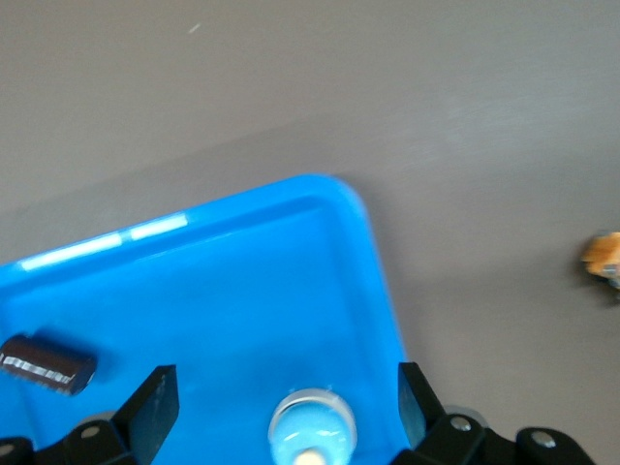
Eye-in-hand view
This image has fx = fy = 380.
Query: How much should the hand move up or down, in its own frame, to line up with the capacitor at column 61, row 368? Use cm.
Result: 5 cm down
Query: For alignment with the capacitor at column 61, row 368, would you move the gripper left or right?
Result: left
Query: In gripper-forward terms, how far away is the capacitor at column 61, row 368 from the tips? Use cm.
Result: 11 cm
